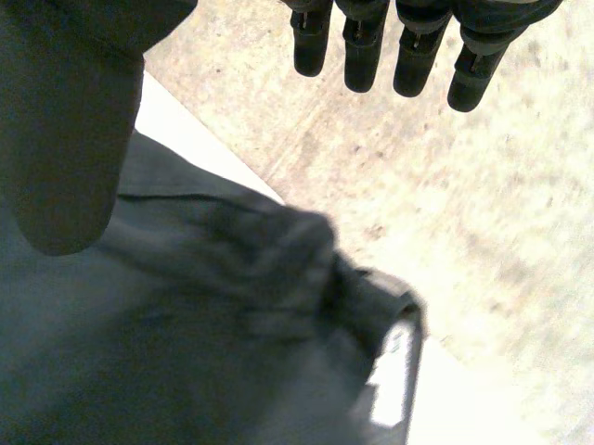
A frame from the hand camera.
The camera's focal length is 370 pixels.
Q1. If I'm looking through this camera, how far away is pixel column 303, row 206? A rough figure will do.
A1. Approximately 65 cm

